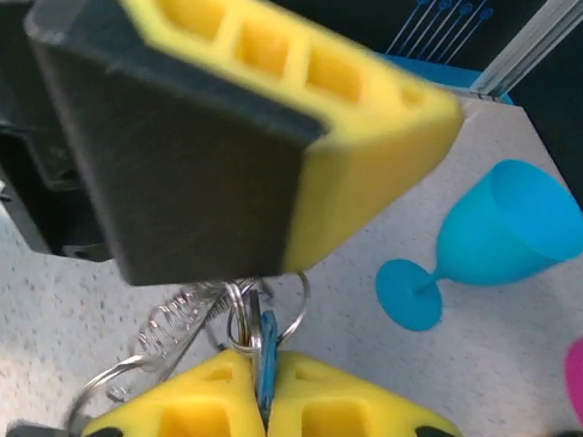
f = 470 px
What's the depth to the spot at pixel (352, 173)?
Options: 23 centimetres | 43 centimetres | 12 centimetres | 6 centimetres
6 centimetres
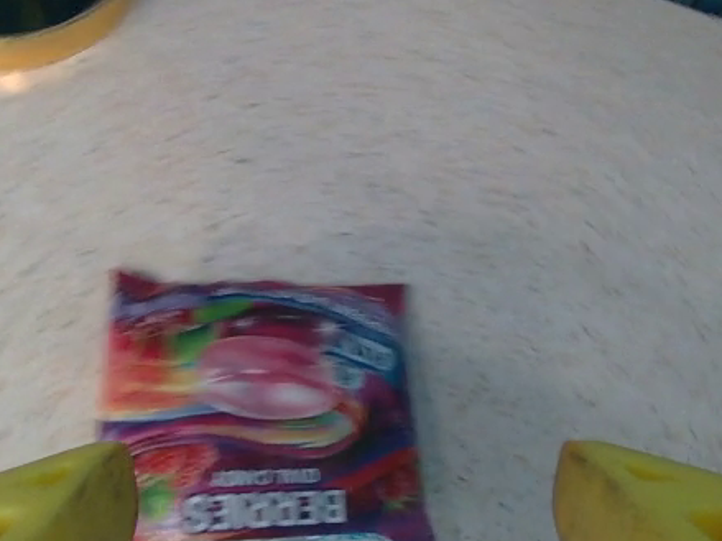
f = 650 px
What's the depth to the spot at pixel (538, 106)?
Options: 134 centimetres | 72 centimetres | 39 centimetres | 21 centimetres
39 centimetres
